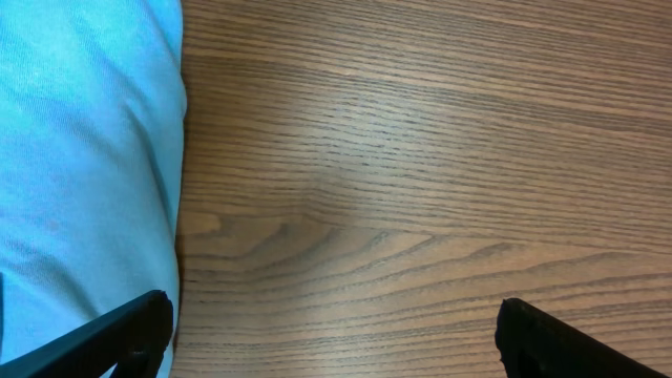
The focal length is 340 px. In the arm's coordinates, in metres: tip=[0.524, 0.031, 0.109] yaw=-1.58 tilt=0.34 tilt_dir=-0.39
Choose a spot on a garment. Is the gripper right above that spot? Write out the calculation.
Garment: at (95, 101)
Where the gripper would land: (311, 219)
Offset right in the image ≈ -0.109 m
Offset up in the image ≈ 0.065 m
Image right, in the arm's axes = (cos(yaw), sin(yaw)) = (cos(-1.58), sin(-1.58)) = (-0.009, -1.000)
Image up, in the arm's axes = (-sin(yaw), cos(yaw)) = (1.000, -0.009)
Move = offset right * image right + offset up * image up = -0.109 * (-0.009, -1.000) + 0.065 * (1.000, -0.009) = (0.066, 0.108) m
Goal = tip + move = (0.524, 0.031) + (0.066, 0.108) = (0.590, 0.139) m
Distance to move = sqrt(0.066^2 + 0.108^2) = 0.127 m
Lined up (within 0.02 m)? 0.127 >= 0.02, so no
